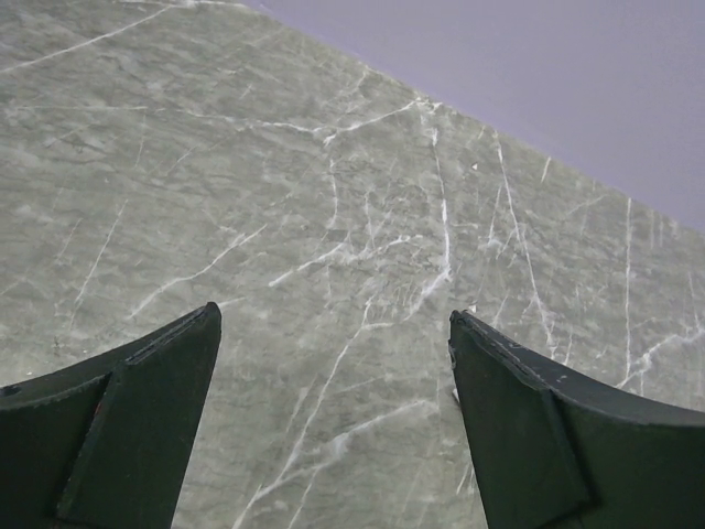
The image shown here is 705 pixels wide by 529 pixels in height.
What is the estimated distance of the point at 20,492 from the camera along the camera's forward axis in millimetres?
63

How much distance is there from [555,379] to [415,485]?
0.876ft

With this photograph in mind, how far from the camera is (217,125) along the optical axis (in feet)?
1.315

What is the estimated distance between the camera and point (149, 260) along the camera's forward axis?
31.7 centimetres

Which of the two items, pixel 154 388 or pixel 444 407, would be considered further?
pixel 444 407

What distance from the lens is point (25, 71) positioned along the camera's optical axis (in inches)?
13.80

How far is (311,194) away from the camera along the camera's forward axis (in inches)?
15.91

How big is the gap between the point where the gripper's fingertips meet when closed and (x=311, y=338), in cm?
19.3

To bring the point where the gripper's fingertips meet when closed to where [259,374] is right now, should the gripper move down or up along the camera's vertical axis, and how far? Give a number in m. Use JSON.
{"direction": "down", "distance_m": 0.059}

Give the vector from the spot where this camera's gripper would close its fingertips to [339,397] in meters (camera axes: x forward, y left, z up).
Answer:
(0.174, 0.003, -0.080)

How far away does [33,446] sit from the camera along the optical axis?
0.063m

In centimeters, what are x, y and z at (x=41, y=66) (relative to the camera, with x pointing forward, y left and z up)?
(35.8, 26.0, 16.8)

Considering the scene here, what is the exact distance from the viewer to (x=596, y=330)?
47.0 centimetres

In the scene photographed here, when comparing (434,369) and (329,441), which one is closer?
(329,441)

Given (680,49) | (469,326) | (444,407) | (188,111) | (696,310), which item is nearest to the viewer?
(469,326)

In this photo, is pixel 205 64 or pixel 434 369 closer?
pixel 434 369

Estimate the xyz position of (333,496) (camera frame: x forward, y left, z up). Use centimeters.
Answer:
(28.9, 1.2, -15.5)

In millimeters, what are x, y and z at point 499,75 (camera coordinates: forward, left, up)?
(527, -183, 236)

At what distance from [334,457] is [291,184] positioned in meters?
0.237

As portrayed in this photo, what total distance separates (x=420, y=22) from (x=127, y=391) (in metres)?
0.524

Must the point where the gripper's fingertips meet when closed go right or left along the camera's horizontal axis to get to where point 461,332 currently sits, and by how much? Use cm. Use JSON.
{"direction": "right", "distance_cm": 4.0}

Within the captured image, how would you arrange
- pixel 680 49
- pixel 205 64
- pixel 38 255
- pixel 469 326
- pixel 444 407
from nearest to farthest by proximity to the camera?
pixel 469 326
pixel 38 255
pixel 444 407
pixel 205 64
pixel 680 49

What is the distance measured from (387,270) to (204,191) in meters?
0.174

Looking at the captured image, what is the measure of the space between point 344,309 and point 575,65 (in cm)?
40.9

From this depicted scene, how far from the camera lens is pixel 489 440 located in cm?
10.6

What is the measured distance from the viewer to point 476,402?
117 mm

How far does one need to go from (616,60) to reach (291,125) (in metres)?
0.380
